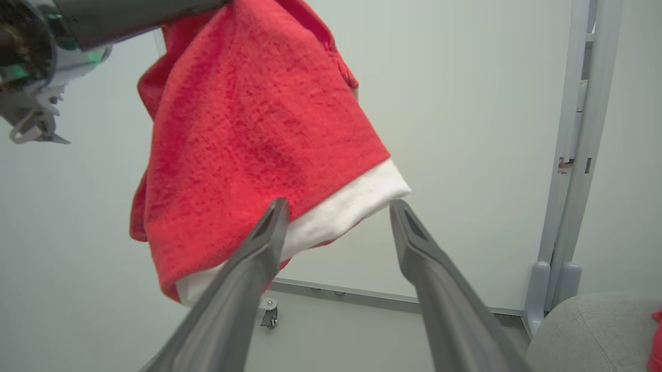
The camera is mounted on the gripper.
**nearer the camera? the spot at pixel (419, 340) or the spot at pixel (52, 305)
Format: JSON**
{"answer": "spot at pixel (52, 305)"}

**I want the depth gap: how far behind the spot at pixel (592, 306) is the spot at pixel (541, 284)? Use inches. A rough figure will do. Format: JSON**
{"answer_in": 10}

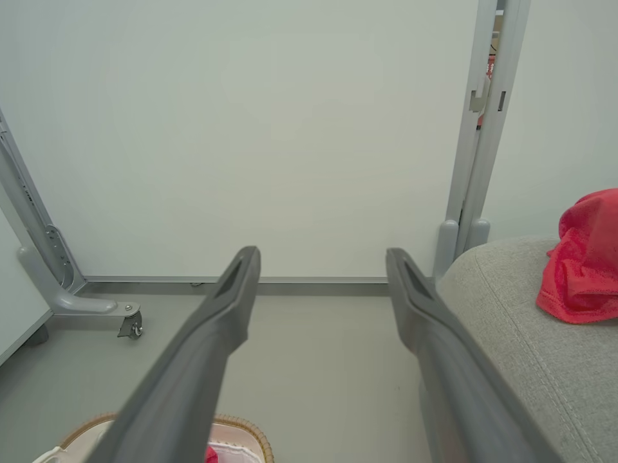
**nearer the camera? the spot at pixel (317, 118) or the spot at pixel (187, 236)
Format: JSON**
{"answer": "spot at pixel (317, 118)"}

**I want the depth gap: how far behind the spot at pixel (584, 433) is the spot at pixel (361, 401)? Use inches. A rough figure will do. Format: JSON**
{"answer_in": 14}

